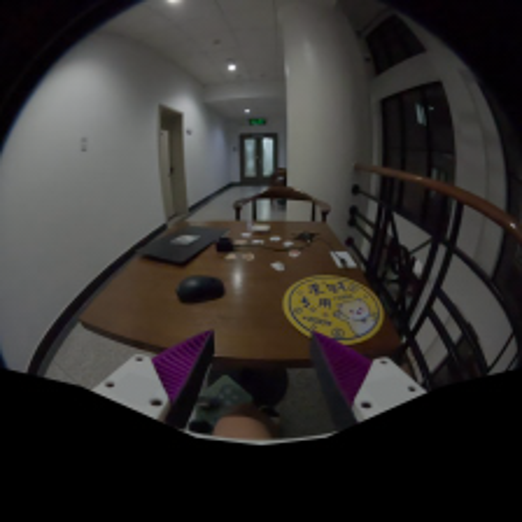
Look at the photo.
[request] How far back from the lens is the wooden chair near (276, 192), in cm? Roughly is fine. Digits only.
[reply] 155
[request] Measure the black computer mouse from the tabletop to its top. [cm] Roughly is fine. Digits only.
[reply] 3
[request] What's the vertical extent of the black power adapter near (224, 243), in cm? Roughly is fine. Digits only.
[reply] 3
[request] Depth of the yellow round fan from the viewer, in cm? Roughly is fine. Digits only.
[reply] 39
